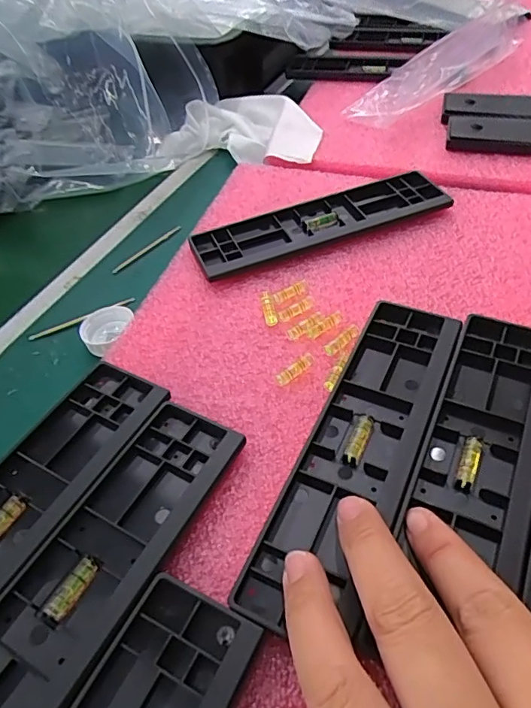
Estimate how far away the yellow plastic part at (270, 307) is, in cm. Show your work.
Edges: (265, 292), (273, 327)
Physical size ≈ 1.9 cm
Apparent size = √((273 - 265)² + (327 - 292)²) = 36 px
Focal length ≈ 510 px
Depth = focal length · physical size / apparent size = 510 · 1.9 / 36 = 26.9 cm
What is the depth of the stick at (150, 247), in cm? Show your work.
Edges: (112, 273), (181, 227)
Physical size ≈ 5.7 cm
Apparent size = √((181 - 112)² + (273 - 227)²) = 83 px
Depth = focal length · physical size / apparent size = 510 · 5.7 / 83 = 35.0 cm
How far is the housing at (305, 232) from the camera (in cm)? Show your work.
Edges: (197, 259), (436, 185)
Physical size ≈ 15.3 cm
Apparent size = √((436 - 197)² + (259 - 185)²) = 250 px
Depth = focal length · physical size / apparent size = 510 · 15.3 / 250 = 31.2 cm
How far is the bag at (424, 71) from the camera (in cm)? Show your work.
Edges: (372, 125), (522, 7)
Physical size ≈ 17.0 cm
Apparent size = √((522 - 372)² + (125 - 7)²) = 191 px
Depth = focal length · physical size / apparent size = 510 · 17.0 / 191 = 45.4 cm
